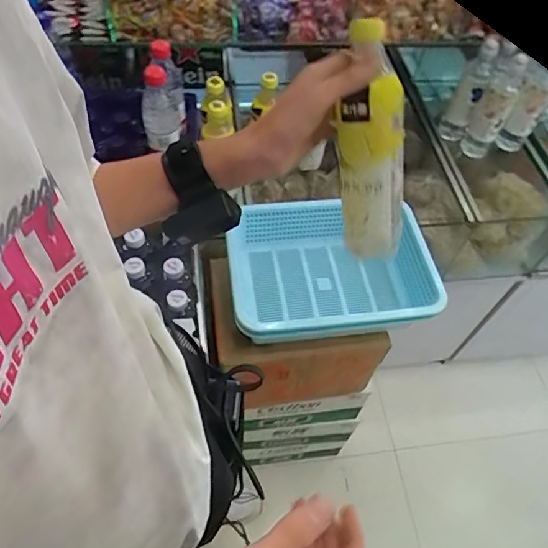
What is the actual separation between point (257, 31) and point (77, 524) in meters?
0.952

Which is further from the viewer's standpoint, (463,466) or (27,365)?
(463,466)

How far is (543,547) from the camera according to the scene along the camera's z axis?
154.9 centimetres

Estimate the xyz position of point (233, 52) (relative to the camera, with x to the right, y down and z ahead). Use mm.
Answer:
(-117, -640, 1366)

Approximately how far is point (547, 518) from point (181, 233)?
5.462ft

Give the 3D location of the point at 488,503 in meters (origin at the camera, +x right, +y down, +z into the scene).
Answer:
(0.756, 0.811, 1.670)

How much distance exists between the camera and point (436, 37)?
49.32 inches

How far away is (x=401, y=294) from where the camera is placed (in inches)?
34.71

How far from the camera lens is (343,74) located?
442mm

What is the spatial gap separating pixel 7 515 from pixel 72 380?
7.9cm

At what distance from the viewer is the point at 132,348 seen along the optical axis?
0.340 metres

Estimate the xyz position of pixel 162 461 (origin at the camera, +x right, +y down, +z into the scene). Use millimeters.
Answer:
(-90, 151, 380)

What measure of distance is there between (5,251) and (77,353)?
0.267 feet

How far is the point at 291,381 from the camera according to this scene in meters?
0.911

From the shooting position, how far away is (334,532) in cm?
34.4

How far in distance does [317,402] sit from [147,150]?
65.4 cm

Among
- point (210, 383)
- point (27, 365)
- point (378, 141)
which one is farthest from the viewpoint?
point (210, 383)

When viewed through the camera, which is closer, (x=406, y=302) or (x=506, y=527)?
(x=406, y=302)

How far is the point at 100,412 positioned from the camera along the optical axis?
0.318 m

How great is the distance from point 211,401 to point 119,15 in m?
0.778

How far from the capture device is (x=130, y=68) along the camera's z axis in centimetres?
125.3

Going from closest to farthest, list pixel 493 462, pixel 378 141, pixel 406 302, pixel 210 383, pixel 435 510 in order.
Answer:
1. pixel 378 141
2. pixel 210 383
3. pixel 406 302
4. pixel 493 462
5. pixel 435 510
